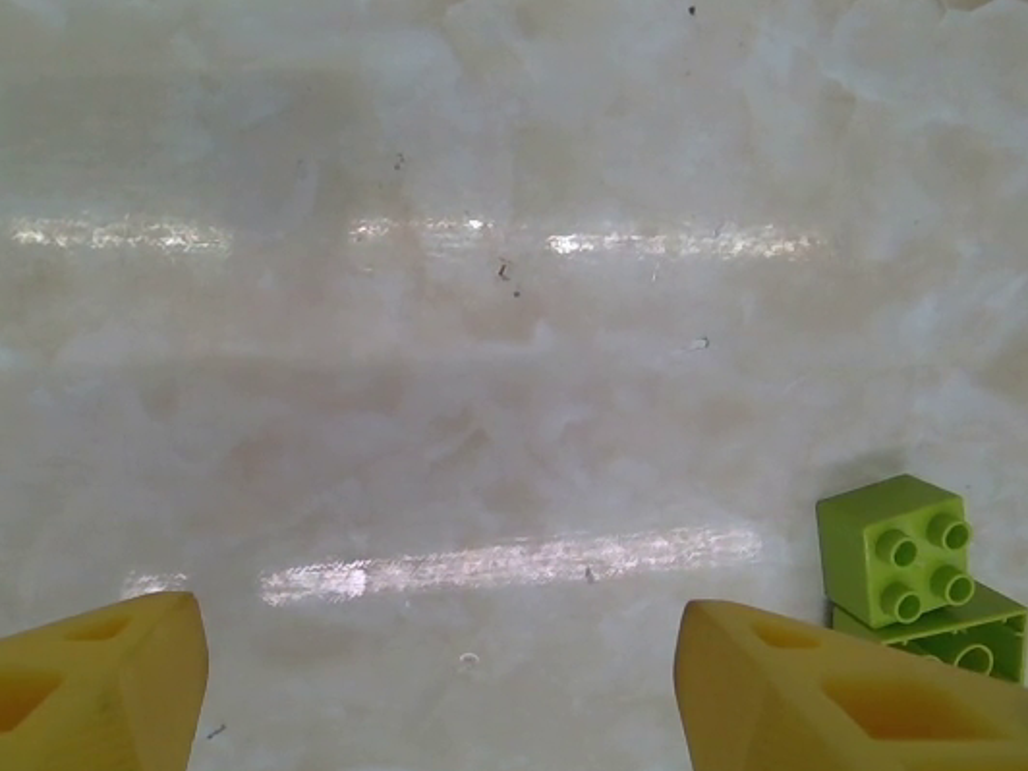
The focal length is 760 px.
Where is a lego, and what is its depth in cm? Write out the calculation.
Location: (893, 536)
Edges: (884, 482), (909, 623)
Apparent size = sqrt((909 - 884)^2 + (623 - 482)^2) = 143 px
Real size ≈ 3.9 cm
Depth = focal length * real size / apparent size = 760 * 3.9 / 143 = 20.7 cm
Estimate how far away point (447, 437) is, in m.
0.19
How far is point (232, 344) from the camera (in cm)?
18.0
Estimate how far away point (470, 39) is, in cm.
17.8
